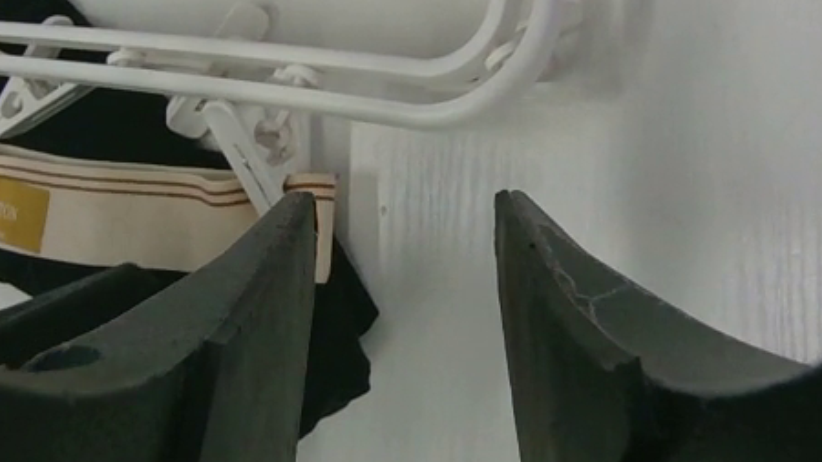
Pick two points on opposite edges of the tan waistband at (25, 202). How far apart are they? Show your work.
True size ~ 3.7 cm
Opposite edges: (16, 250), (35, 152)
Apparent size = sqrt((35 - 16)**2 + (250 - 152)**2) = 100 px
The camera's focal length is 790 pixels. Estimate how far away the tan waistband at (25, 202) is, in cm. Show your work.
Depth = focal length * true size / apparent size = 790 * 3.7 / 100 = 29.2 cm
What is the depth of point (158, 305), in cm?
8.8
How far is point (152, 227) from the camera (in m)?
0.275
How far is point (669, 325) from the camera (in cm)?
8.3
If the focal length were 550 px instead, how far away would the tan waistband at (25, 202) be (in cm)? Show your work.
Depth = focal length * true size / apparent size = 550 * 3.7 / 100 = 20.4 cm
